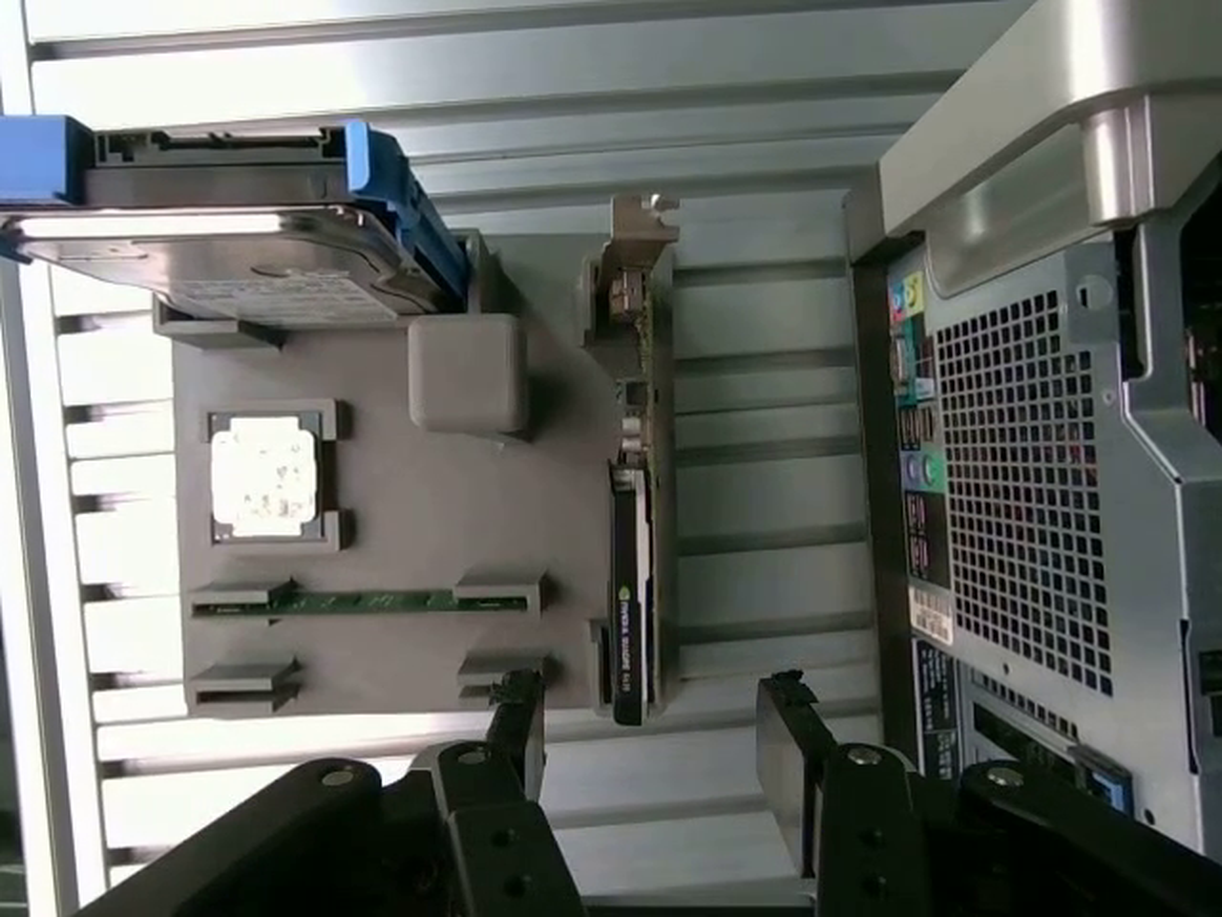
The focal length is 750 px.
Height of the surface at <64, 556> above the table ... 0cm
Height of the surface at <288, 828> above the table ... 25cm
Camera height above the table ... 33cm
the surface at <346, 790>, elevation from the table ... 24cm
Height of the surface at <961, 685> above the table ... 2cm
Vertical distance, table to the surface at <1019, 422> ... 11cm
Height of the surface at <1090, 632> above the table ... 13cm
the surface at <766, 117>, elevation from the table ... 0cm
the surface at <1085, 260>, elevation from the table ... 15cm
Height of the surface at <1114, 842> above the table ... 25cm
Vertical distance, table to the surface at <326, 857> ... 24cm
